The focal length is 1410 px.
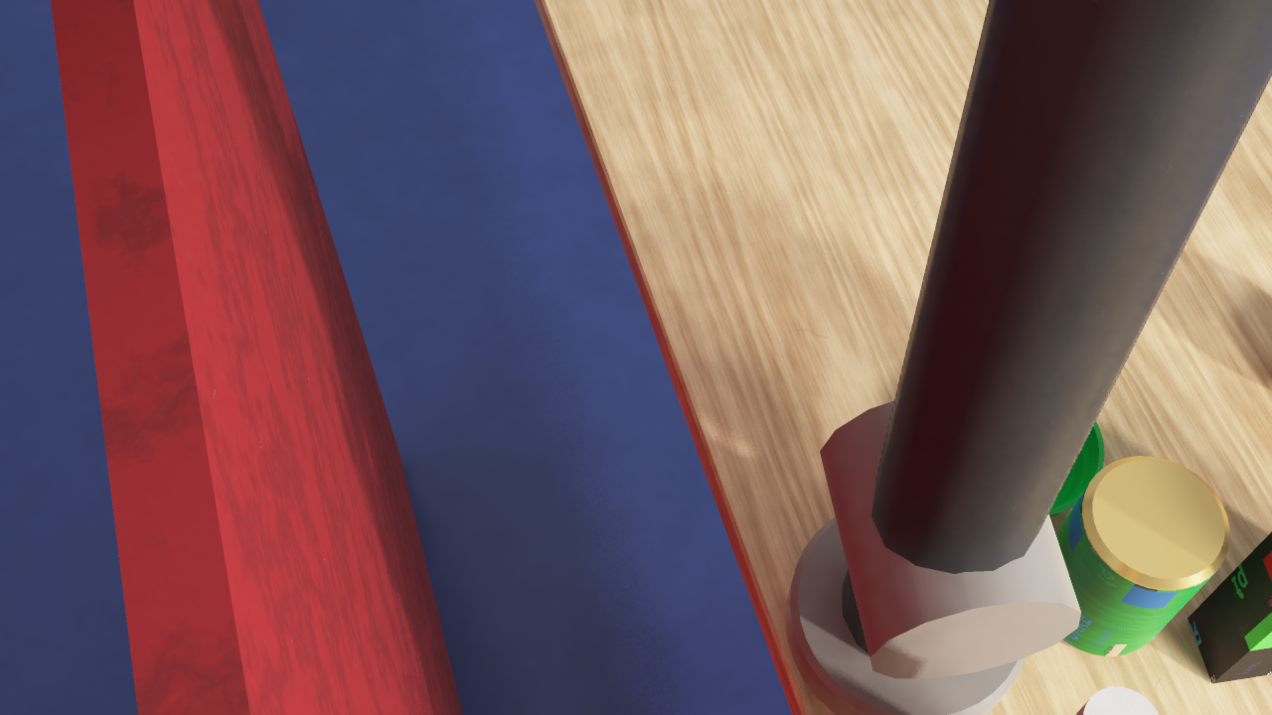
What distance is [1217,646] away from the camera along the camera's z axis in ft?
2.518

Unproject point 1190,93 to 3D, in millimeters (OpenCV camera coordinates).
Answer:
(137, -65, 349)

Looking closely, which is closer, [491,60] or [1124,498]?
[1124,498]

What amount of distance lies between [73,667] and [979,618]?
3.940 feet

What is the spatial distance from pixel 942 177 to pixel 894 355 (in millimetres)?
148

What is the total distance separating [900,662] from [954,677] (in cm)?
9.1

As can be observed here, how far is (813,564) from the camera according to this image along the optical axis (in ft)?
2.556

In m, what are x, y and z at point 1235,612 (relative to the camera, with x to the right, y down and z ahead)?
(0.316, 0.134, 0.742)

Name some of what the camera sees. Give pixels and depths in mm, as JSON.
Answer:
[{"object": "can", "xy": [1139, 550], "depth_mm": 703}]

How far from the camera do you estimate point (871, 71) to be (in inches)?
39.74

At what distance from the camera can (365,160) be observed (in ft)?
6.187

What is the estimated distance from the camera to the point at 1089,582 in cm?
72.8

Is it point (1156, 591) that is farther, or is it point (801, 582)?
point (801, 582)

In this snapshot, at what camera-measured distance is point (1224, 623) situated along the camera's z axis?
0.756m

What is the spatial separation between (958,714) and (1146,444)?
0.750 feet

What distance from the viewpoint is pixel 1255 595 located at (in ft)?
2.359

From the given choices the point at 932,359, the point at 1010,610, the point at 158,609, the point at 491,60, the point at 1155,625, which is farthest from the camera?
the point at 491,60

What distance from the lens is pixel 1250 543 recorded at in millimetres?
824
